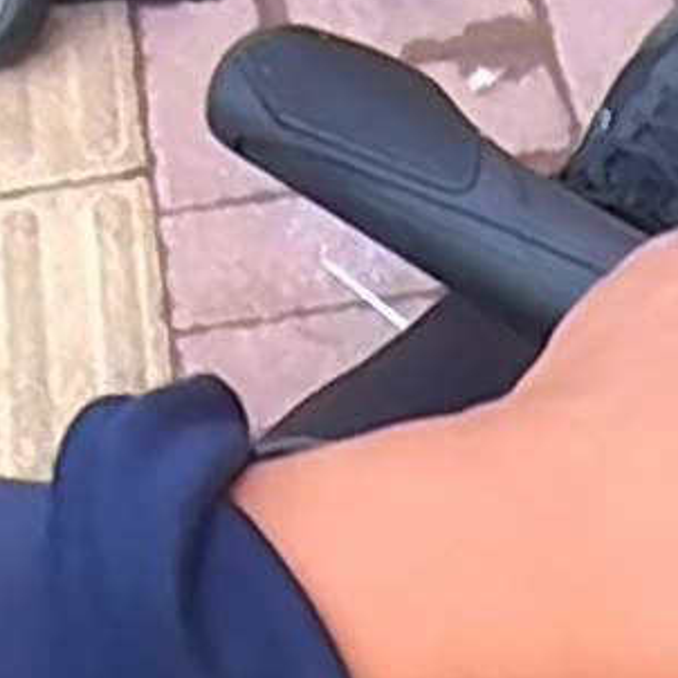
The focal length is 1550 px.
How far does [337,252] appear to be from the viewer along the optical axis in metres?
1.063

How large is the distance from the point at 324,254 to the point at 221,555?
823 millimetres

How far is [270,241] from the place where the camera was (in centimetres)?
107.4

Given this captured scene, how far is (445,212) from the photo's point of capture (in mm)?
335

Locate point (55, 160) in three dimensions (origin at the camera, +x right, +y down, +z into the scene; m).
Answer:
(-0.206, -0.129, 1.119)

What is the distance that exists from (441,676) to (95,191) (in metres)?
0.890

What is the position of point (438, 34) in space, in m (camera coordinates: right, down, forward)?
(0.074, -0.225, 1.139)

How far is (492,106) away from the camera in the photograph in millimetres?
1120

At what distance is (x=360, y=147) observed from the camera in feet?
1.124

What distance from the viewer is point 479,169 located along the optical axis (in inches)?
13.21

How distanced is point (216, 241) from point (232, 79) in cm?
72.7

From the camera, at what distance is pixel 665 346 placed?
27.6 cm

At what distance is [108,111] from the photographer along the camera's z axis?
44.80 inches

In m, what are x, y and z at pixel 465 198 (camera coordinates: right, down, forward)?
(0.027, -0.030, 0.333)

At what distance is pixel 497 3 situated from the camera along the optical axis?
1.165 meters
